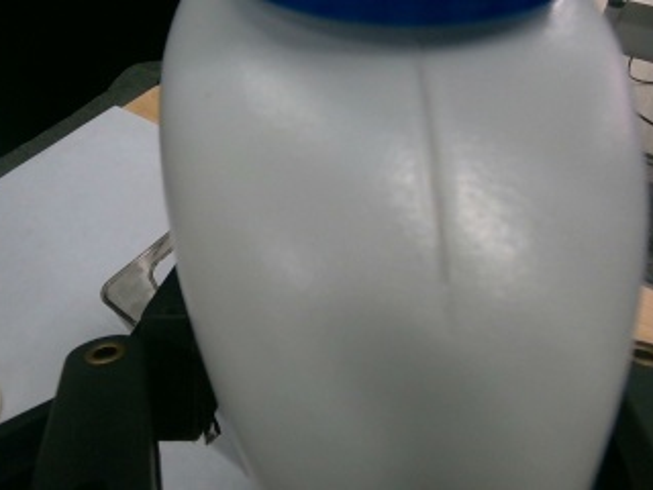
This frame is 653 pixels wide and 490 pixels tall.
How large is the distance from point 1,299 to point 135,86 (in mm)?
1361

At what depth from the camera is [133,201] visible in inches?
16.56

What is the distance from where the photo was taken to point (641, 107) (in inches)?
63.44

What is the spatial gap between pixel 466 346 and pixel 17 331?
0.380 metres

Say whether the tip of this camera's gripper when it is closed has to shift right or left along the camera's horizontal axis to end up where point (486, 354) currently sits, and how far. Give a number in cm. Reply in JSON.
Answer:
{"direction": "right", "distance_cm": 1.8}

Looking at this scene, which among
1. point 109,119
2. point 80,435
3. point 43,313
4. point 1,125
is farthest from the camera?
point 1,125

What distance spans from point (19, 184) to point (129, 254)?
0.161 meters

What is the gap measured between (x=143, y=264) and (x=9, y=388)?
0.462 ft

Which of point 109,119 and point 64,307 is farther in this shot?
point 109,119

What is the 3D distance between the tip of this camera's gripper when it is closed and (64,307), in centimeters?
32.1

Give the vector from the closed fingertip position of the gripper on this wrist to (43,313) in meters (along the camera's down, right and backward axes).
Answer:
(0.048, -0.229, -0.230)

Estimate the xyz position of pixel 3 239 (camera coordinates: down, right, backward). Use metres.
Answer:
(-0.005, -0.294, -0.386)

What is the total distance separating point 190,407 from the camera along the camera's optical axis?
0.078 m

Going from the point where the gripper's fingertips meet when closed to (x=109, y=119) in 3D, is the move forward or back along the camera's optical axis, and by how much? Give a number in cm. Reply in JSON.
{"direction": "forward", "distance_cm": 38.5}

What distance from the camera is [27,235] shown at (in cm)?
39.0

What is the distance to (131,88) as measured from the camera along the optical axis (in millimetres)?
1495

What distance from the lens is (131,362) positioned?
7.0 centimetres

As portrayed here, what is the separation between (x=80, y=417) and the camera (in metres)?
0.059

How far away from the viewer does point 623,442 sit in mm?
61

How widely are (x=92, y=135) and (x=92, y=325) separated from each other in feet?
0.811

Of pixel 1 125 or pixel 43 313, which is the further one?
pixel 1 125

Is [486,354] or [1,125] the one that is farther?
[1,125]

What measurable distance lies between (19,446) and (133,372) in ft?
0.067

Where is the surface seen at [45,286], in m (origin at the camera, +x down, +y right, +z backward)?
(0.035, -0.235, -0.357)

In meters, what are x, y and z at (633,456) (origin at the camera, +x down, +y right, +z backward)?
(0.027, 0.039, -0.058)

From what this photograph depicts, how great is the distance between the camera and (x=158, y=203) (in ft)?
1.381

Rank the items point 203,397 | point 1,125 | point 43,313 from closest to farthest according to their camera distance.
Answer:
point 203,397, point 43,313, point 1,125
